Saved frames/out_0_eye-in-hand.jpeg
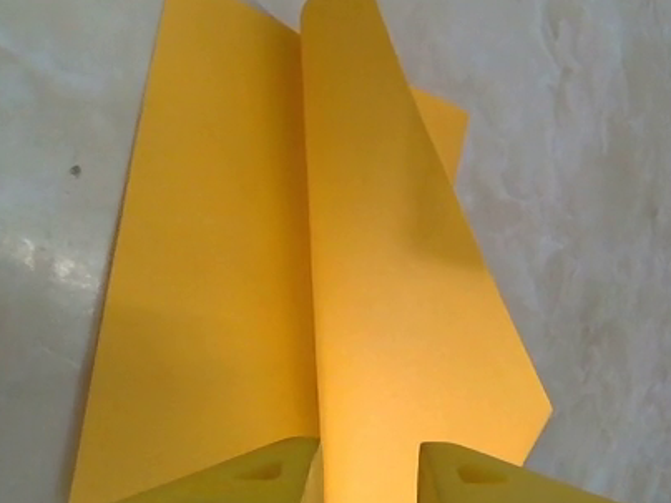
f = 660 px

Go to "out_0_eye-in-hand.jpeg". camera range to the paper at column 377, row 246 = 5.0 inches
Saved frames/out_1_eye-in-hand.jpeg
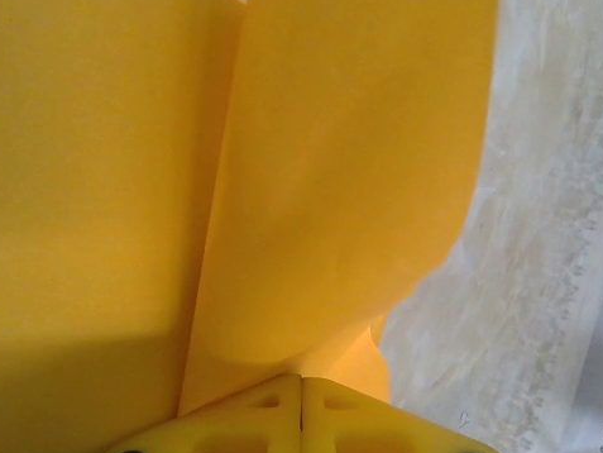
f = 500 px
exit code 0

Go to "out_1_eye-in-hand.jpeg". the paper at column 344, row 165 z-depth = 2.8 inches
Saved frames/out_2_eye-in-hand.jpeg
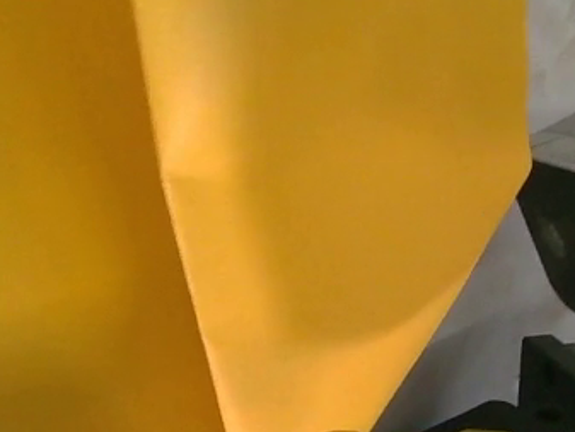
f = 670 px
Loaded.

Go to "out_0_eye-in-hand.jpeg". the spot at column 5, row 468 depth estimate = 4.4 inches
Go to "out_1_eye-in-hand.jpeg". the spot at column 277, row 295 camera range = 3.0 inches
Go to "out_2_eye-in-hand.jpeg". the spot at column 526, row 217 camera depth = 5.6 inches
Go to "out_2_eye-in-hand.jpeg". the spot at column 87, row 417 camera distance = 4.0 inches
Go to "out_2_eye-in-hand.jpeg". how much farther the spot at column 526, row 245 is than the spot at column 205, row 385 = 3.3 inches
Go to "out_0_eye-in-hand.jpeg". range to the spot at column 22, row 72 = 4.1 inches
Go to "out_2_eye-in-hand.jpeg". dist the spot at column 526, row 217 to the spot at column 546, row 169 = 0.8 inches
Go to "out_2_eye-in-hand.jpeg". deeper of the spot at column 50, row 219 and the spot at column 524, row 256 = The spot at column 524, row 256
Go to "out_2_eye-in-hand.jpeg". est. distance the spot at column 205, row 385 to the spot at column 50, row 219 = 1.6 inches
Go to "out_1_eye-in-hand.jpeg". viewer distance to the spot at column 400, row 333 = 5.3 inches
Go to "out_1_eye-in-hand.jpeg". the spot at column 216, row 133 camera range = 2.7 inches
